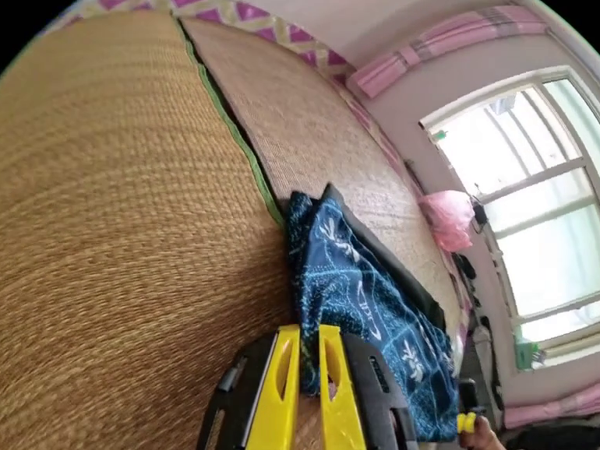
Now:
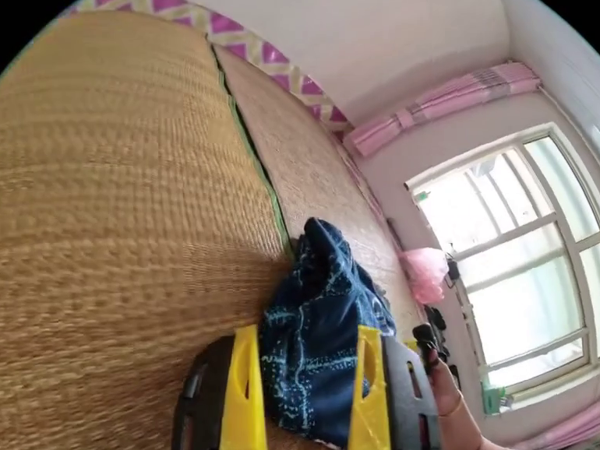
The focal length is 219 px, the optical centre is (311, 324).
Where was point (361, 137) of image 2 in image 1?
[364, 78]
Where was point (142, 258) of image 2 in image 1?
[135, 253]
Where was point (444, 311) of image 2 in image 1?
[473, 258]
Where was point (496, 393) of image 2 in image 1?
[529, 348]
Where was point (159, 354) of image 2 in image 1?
[160, 332]
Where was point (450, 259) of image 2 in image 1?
[476, 202]
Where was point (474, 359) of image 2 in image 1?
[506, 310]
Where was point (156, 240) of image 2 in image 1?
[145, 233]
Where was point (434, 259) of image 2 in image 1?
[458, 203]
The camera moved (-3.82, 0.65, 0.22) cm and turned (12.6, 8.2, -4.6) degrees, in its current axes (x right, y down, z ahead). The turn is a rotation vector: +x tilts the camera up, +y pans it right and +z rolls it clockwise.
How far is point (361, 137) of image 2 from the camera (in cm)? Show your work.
In image 1: (364, 78)
Lens distortion: too large to triangulate
Estimated depth ~ 142.9 cm
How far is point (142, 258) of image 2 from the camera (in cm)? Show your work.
In image 1: (135, 253)
Lens distortion: too large to triangulate
Estimated depth ~ 12.6 cm
